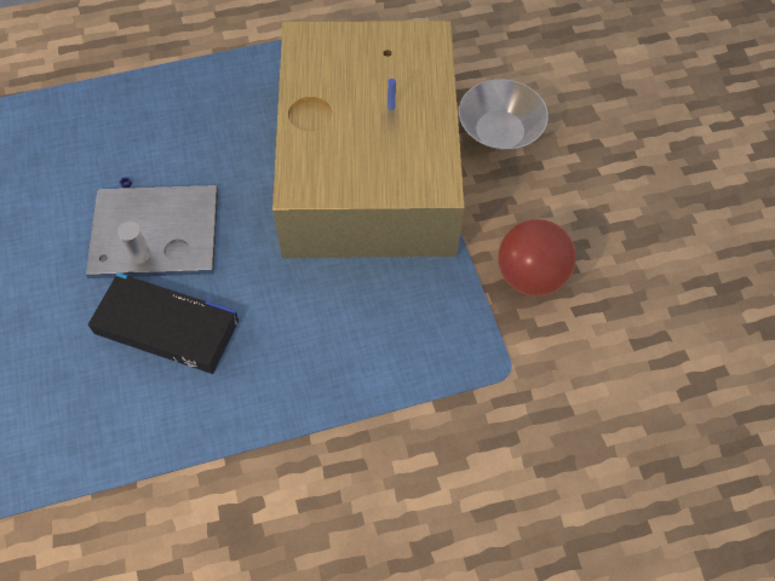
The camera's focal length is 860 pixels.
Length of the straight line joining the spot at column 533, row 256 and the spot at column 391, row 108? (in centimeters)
18 cm.
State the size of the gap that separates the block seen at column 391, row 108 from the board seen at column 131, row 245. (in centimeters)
6 cm.
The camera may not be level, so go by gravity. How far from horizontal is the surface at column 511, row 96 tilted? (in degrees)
53 deg.
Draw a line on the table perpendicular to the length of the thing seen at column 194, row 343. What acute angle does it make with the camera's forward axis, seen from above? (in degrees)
19 deg.
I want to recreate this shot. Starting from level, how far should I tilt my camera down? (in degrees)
62 deg.
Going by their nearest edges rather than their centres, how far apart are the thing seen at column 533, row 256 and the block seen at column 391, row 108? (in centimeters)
4 cm.
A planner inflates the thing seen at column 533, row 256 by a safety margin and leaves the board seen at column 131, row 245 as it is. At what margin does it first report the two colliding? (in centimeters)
25 cm.
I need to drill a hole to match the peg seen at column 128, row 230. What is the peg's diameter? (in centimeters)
2 cm.
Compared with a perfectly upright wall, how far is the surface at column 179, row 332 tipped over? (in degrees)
90 deg.
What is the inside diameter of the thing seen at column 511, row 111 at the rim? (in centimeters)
8 cm.
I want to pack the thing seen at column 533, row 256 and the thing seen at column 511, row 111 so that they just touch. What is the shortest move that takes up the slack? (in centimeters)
9 cm.
